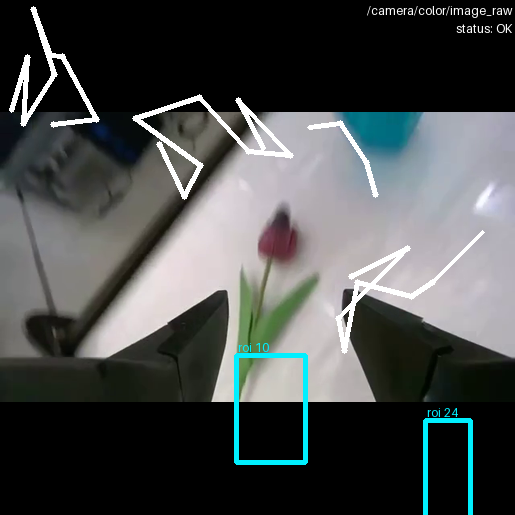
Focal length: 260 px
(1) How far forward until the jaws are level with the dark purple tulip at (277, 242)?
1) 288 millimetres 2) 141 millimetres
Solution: 2
